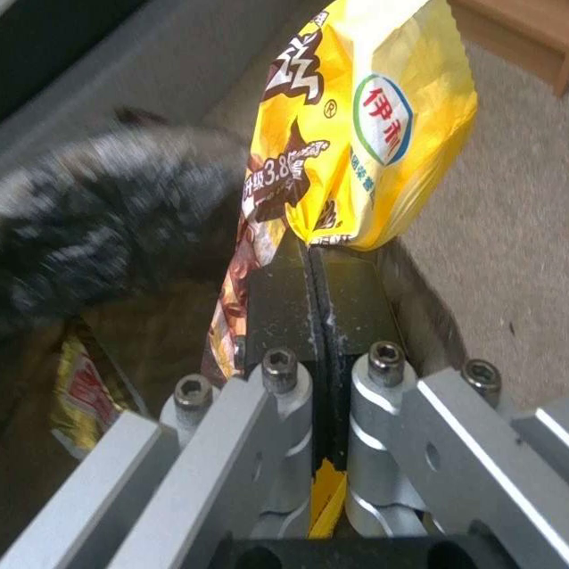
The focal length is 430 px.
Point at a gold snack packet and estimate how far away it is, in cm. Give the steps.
Pixel: (335, 151)
Edges: (255, 129), (404, 229)
Apparent size = sqrt((404 - 255)^2 + (229 - 129)^2) = 179 px
Physical size: about 5.5 cm
Distance from the camera = focal length * physical size / apparent size = 430 * 5.5 / 179 = 13.2 cm
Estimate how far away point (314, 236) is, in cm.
13.6
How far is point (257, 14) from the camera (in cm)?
78.9
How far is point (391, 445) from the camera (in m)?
0.091
